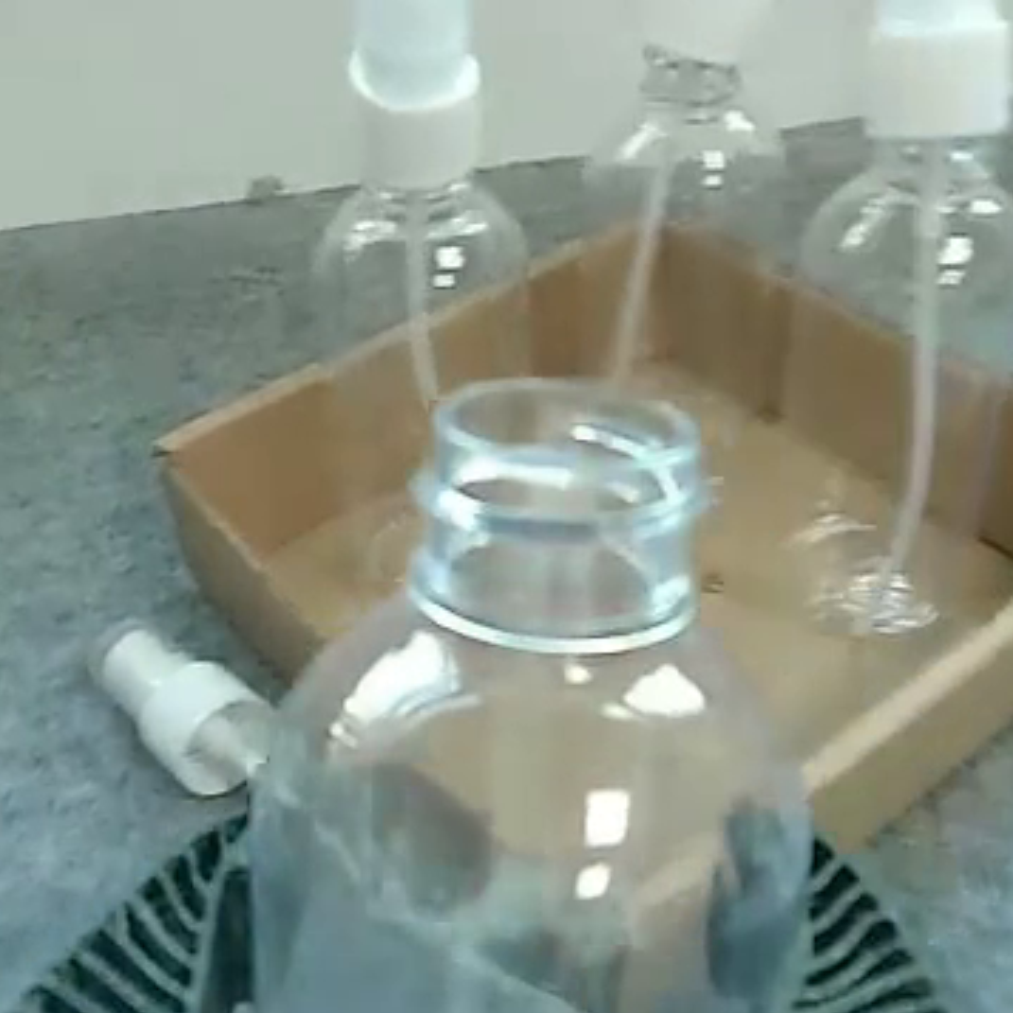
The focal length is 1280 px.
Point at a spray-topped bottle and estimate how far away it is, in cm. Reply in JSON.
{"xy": [421, 239], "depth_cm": 22.7}
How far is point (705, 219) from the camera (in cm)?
26.9
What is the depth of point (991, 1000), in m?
0.219
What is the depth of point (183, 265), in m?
0.413
